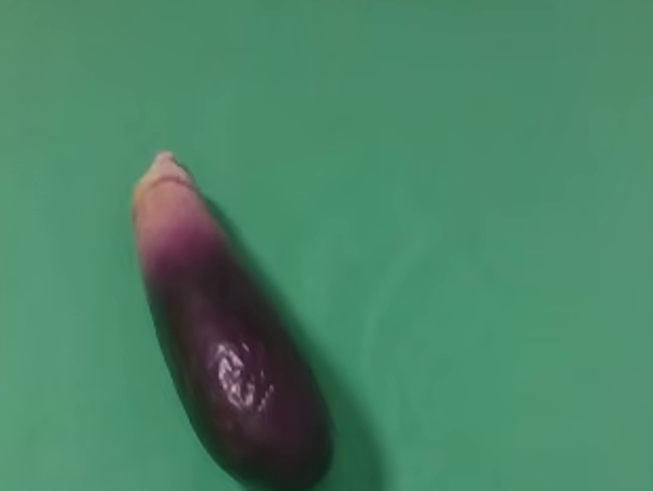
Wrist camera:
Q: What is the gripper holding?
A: Nothing visible
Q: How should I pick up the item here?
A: Gently, around the middle, without squeezing hard
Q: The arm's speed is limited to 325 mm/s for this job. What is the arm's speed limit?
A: The arm's speed limit is 325 mm/s.
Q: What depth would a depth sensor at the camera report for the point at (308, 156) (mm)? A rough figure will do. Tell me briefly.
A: Somewhere near 515 mm.
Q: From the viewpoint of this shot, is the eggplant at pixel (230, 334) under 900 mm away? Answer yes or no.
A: Yes
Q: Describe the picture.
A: A glossy dark purple eggplant with a pale stem end lies on a plain green surface.
